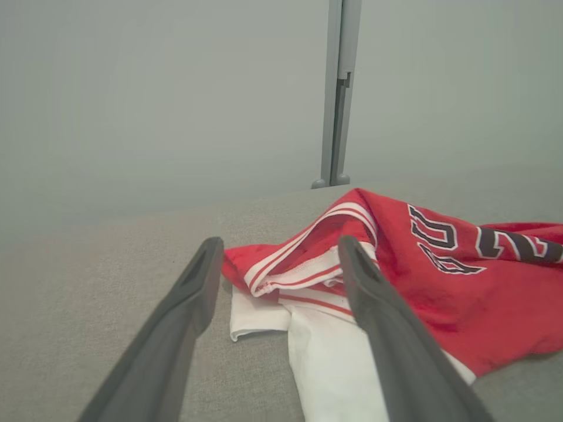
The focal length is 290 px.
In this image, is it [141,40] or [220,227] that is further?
[141,40]

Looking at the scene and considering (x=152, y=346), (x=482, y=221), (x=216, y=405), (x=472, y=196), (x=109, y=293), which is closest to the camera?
(x=152, y=346)

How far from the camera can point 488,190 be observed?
17.91 inches

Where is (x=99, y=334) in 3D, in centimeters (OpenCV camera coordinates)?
(-16.1, 11.0, 24.8)

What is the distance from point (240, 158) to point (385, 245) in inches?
21.24

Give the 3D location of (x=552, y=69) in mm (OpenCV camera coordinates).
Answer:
(790, -416, 804)

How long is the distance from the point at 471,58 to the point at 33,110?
39.72 inches

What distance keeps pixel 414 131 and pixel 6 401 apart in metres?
0.920

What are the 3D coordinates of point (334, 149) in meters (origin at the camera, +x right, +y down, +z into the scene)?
(0.144, -0.167, 0.789)

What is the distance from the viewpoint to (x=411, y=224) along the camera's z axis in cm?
23.9

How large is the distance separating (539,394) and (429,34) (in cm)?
75.9

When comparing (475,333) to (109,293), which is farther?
(109,293)

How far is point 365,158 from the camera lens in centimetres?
82.2

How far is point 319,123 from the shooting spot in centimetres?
73.1

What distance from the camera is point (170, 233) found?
38.5 centimetres

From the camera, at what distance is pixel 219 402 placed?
0.198 metres

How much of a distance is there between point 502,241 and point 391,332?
0.789 feet

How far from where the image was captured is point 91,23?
52.0 centimetres

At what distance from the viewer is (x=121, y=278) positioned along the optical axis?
12.21 inches

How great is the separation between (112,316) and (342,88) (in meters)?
0.671

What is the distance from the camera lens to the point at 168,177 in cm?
69.5

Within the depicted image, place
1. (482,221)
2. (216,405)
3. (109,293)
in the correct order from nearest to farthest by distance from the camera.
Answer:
(216,405) → (109,293) → (482,221)

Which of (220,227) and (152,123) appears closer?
(220,227)
